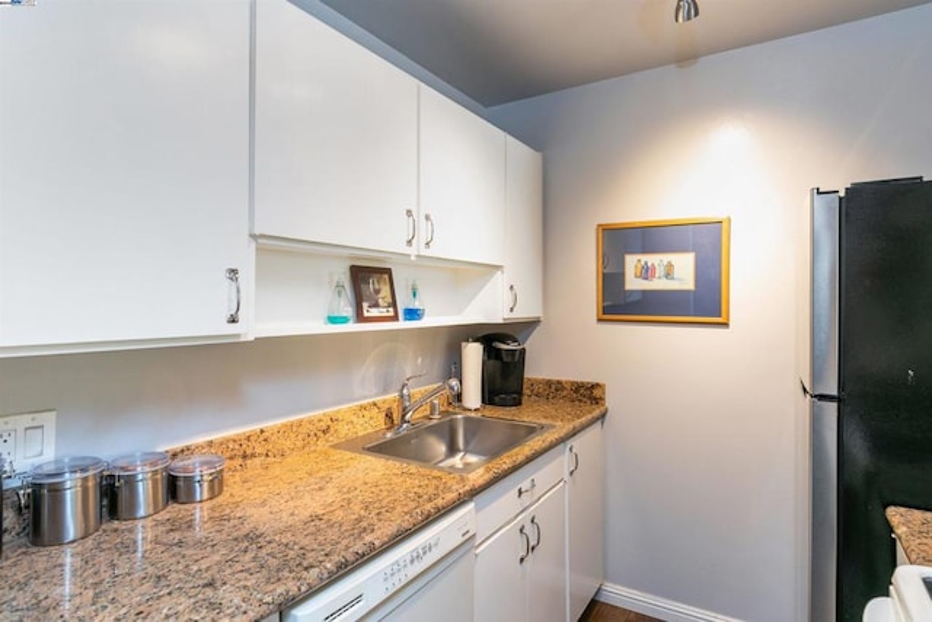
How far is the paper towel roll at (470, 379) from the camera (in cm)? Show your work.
Edge pixels: (472, 340), (471, 410)
True span ≈ 32.3 cm
Span in the image = √((472 - 471)² + (410 - 340)²) = 70 px
Focal length ≈ 490 px
Distance = focal length × true span / span in the image = 490 × 32.3 / 70 = 226.1 cm
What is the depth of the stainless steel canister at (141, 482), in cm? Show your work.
Edge pixels: (138, 452), (138, 519)
True span ≈ 15.3 cm
Span in the image = 519 - 452 = 67 px
Distance = focal length × true span / span in the image = 490 × 15.3 / 67 = 111.9 cm
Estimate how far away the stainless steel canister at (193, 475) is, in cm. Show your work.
Edge pixels: (169, 478), (223, 478)
True span ≈ 13.4 cm
Span in the image = 223 - 169 = 54 px
Distance = focal length × true span / span in the image = 490 × 13.4 / 54 = 121.6 cm
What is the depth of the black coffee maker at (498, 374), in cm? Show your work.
Edge pixels: (501, 332), (501, 406)
True span ≈ 34.9 cm
Span in the image = 406 - 332 = 74 px
Distance = focal length × true span / span in the image = 490 × 34.9 / 74 = 231.1 cm
